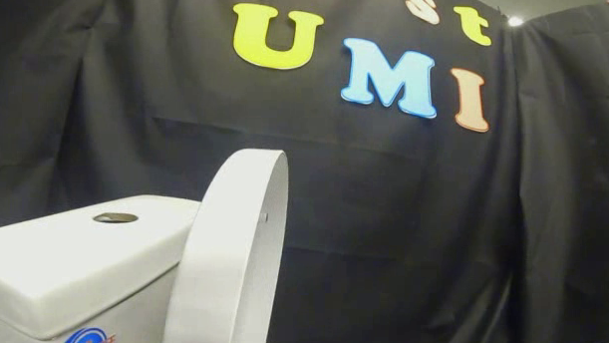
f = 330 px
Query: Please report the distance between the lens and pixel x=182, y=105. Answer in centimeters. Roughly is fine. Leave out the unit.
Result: 96
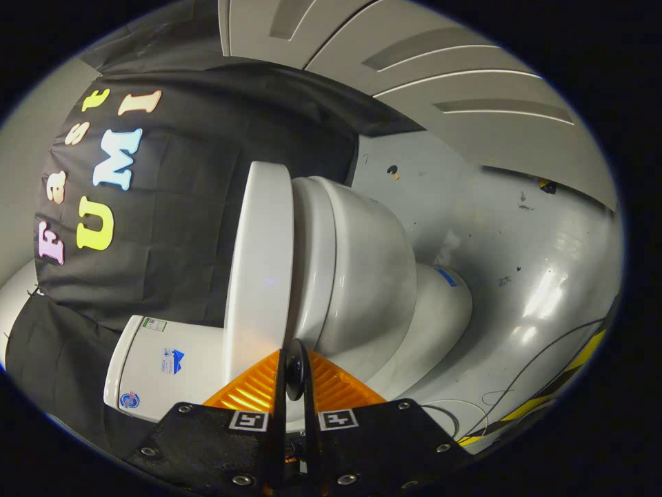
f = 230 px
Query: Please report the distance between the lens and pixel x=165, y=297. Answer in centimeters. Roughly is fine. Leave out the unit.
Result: 88
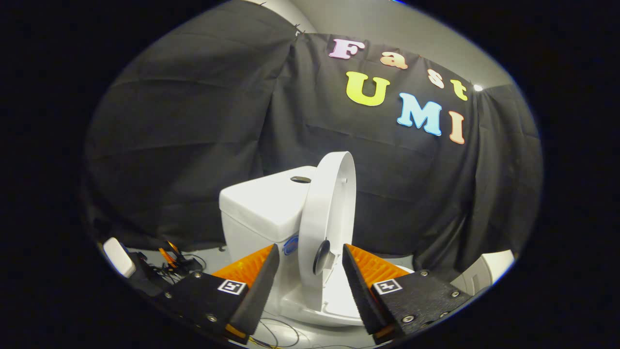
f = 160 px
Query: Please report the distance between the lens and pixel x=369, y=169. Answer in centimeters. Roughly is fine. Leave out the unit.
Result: 96
